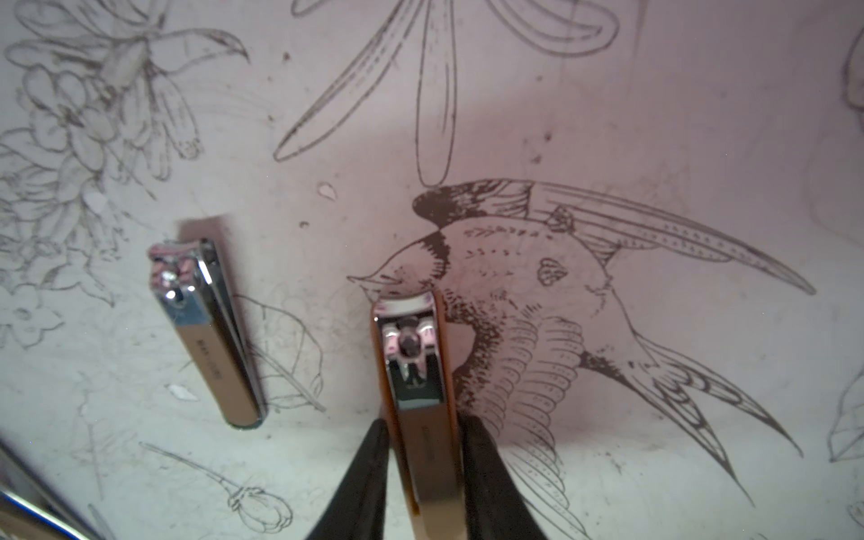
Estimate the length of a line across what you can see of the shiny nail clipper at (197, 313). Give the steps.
Actual span ≈ 5.3 cm
Endpoints: (175, 243), (233, 426)
Span in pixels = √((233 - 175)² + (426 - 243)²) = 192 px
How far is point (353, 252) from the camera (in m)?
0.080
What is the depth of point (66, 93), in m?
0.071
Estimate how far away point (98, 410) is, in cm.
9.5
